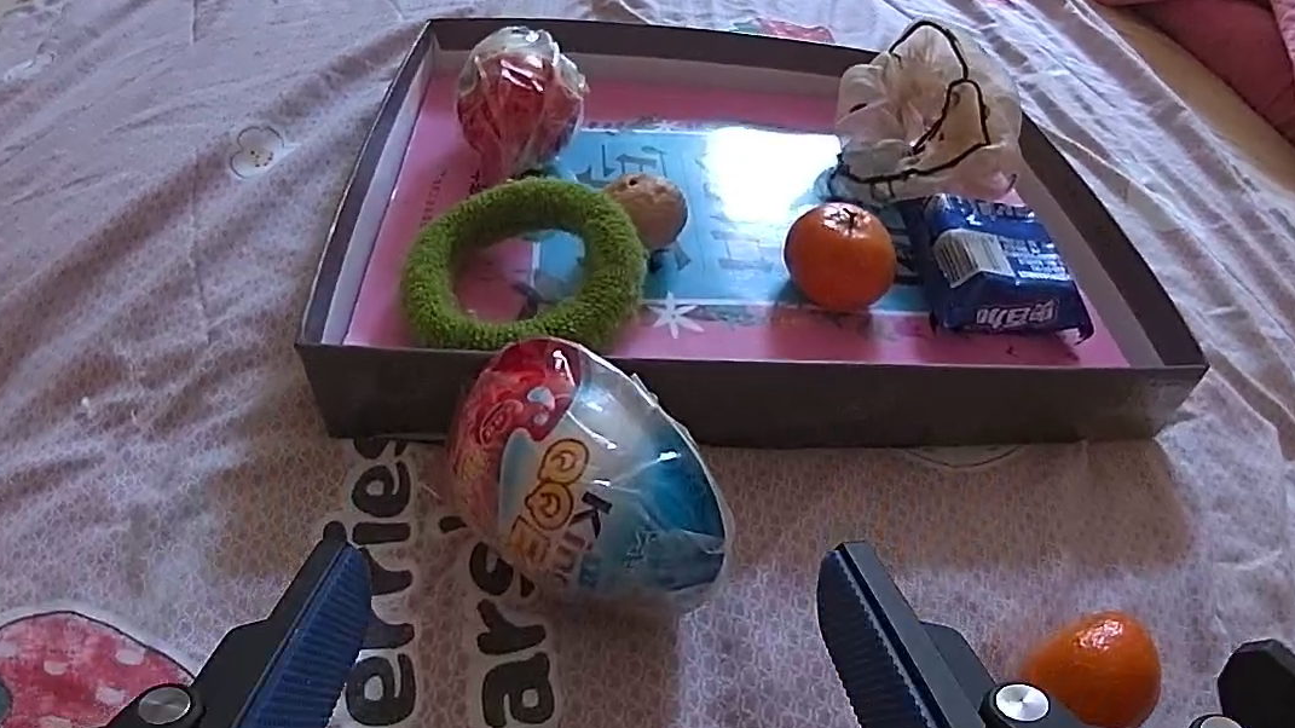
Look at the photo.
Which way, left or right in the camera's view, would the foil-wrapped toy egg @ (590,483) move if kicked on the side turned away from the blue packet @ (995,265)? Right.
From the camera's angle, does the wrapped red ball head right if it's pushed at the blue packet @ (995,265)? Yes.
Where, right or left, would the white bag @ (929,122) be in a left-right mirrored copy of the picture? Left.
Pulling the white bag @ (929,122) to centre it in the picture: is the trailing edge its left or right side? Right.
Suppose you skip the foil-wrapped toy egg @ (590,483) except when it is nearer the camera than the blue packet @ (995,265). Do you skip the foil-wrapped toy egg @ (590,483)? No.
